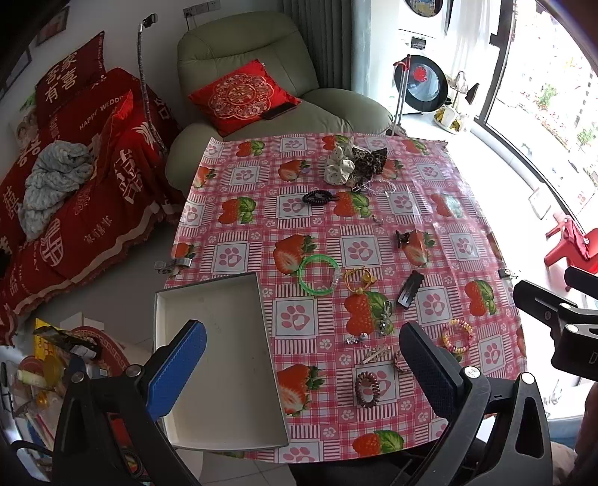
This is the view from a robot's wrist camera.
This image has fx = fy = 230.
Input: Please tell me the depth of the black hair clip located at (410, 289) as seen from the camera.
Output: 39 centimeters
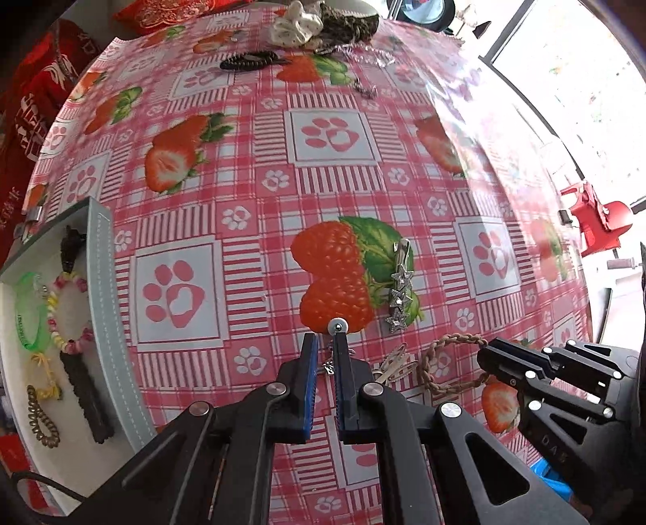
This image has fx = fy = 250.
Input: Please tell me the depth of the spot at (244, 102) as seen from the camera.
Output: 19 centimeters
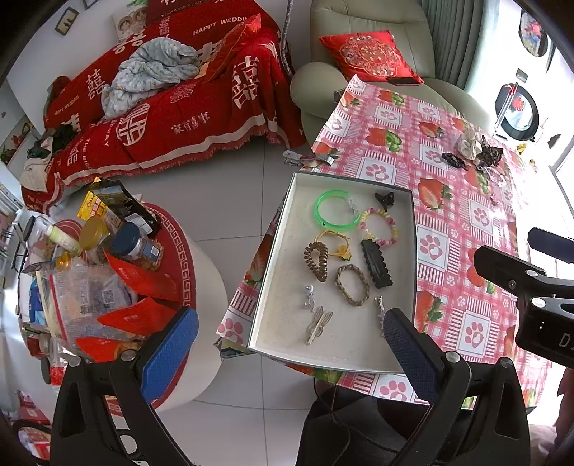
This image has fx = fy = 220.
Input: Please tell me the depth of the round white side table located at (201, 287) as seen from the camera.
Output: 58 centimeters
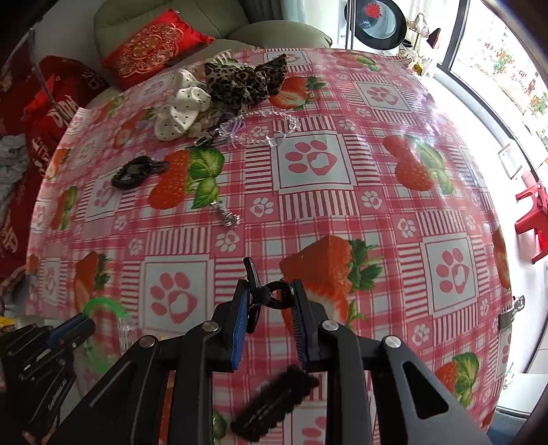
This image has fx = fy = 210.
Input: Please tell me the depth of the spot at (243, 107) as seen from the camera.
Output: 21 centimeters
